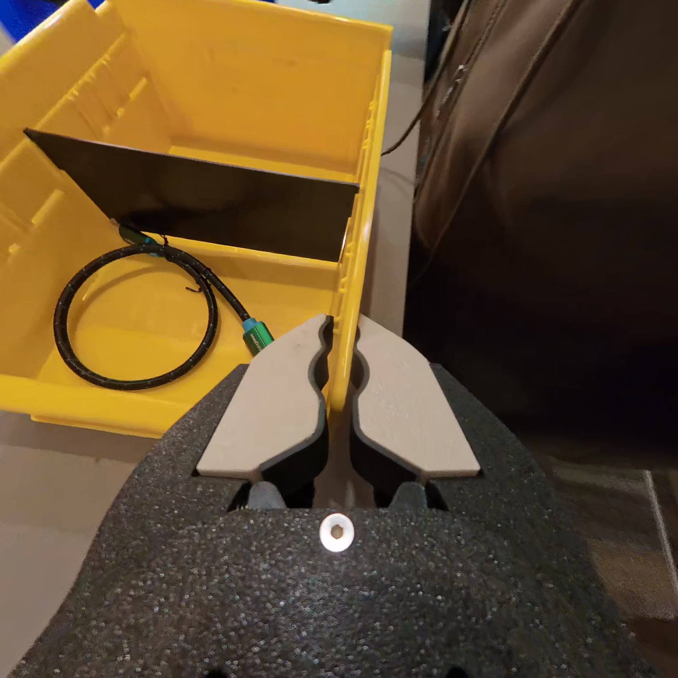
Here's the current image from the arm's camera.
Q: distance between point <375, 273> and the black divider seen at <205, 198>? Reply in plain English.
roughly 14.2 centimeters
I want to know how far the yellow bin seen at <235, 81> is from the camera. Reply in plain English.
Around 23.7 centimeters.
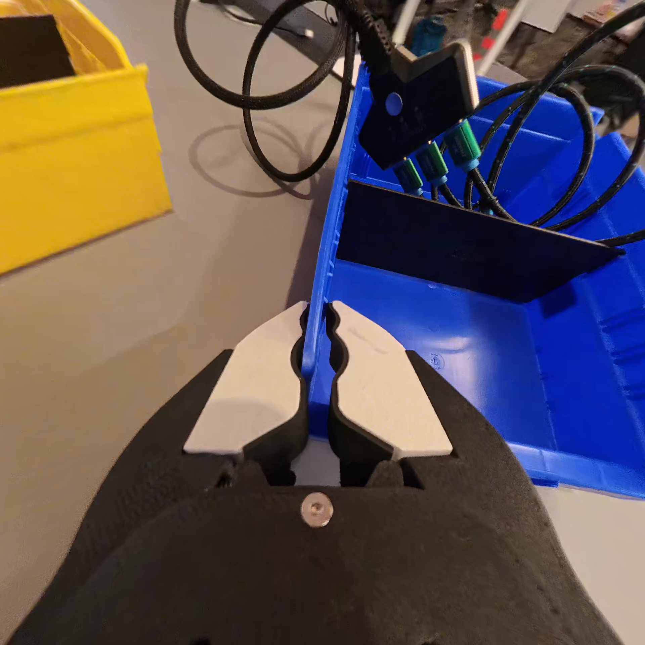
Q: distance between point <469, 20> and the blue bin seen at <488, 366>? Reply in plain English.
roughly 451.0 centimeters
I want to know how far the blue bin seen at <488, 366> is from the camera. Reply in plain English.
Around 22.0 centimeters.
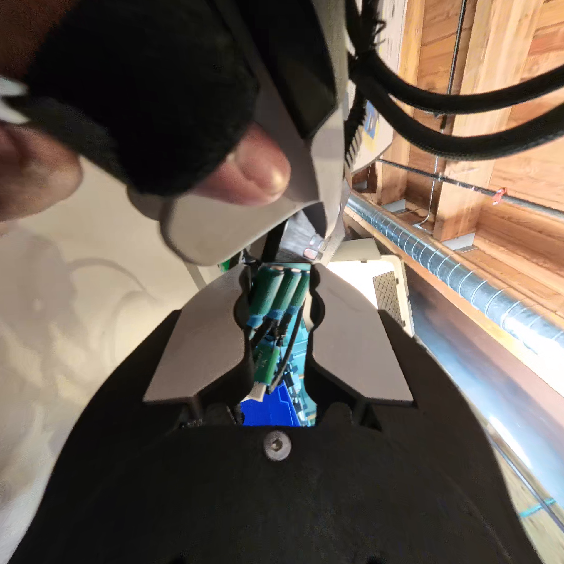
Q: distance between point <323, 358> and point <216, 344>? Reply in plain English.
roughly 3.5 centimeters
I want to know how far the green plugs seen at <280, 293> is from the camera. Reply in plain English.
Around 12.2 centimeters.
